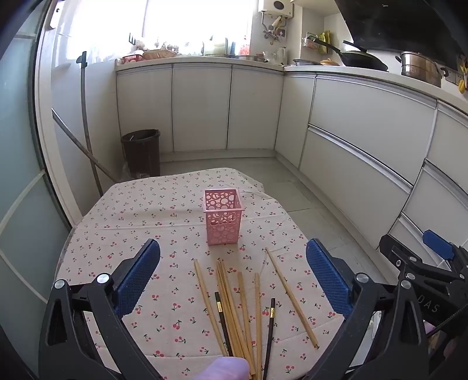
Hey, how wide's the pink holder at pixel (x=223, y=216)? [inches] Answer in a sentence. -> The real width of the pink holder at pixel (x=223, y=216) is roughly 2.7in.
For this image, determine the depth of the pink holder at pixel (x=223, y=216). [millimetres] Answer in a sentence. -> The pink holder at pixel (x=223, y=216) appears at a camera distance of 342mm.
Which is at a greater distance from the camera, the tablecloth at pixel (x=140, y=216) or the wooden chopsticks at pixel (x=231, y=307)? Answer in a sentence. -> Out of the tablecloth at pixel (x=140, y=216) and the wooden chopsticks at pixel (x=231, y=307), the one further from the camera is the tablecloth.
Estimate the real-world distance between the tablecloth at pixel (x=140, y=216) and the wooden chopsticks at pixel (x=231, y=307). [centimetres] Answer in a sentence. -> The direct distance between the tablecloth at pixel (x=140, y=216) and the wooden chopsticks at pixel (x=231, y=307) works out to 32.4cm.
